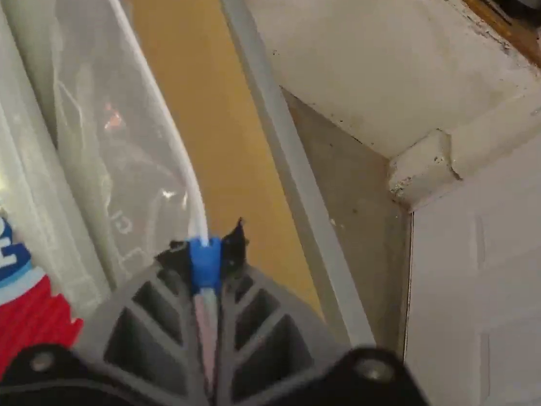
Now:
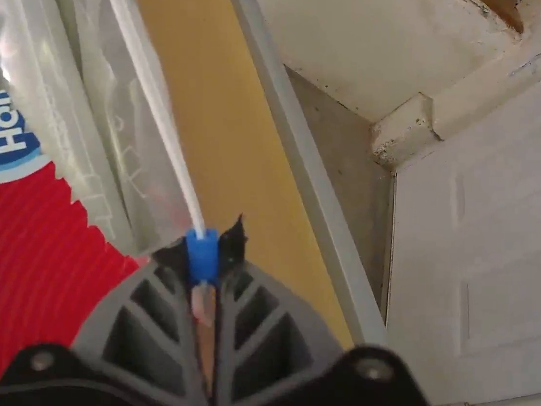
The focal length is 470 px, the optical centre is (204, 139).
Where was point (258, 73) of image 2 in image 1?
[274, 166]
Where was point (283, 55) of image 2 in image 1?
[296, 90]
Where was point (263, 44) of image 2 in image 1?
[280, 131]
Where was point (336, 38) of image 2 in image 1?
[351, 73]
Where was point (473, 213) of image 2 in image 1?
[494, 258]
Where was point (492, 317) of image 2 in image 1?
[513, 371]
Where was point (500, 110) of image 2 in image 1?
[521, 150]
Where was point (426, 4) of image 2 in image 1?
[445, 40]
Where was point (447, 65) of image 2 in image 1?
[466, 102]
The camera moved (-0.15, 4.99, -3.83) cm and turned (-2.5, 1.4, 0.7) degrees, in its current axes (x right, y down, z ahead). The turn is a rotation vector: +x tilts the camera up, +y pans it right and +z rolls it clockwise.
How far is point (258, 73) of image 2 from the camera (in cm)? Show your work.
Match in image 1: (274, 166)
Lens distortion: small
With the camera's turn undone = (274, 166) rotated by (2.5, -1.4, -0.7) degrees = (262, 145)
Parallax in y = 145 - 73 = 72 px
Pixels from centre = 145 - 139 = 6 px
Depth = (focal length × move down - pixels from centre × move ahead) / parallax = (470 × 4.99 - 6 × (-3.83)) / 72 = (2345.3 - (-22.98)) / 72 = 2368.28 / 72 = 32.9 cm
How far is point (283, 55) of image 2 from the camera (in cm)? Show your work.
Match in image 1: (296, 90)
Lens distortion: small
With the camera's turn undone = (296, 90) rotated by (2.5, -1.4, -0.7) degrees = (284, 68)
Parallax in y = 68 - 55 = 13 px
Pixels from centre = 68 - 139 = -71 px
Depth = (focal length × move down - pixels from centre × move ahead) / parallax = (470 × 4.99 - (-71) × (-3.83)) / 13 = (2345.3 - 271.93) / 13 = 2073.37 / 13 = 159.5 cm
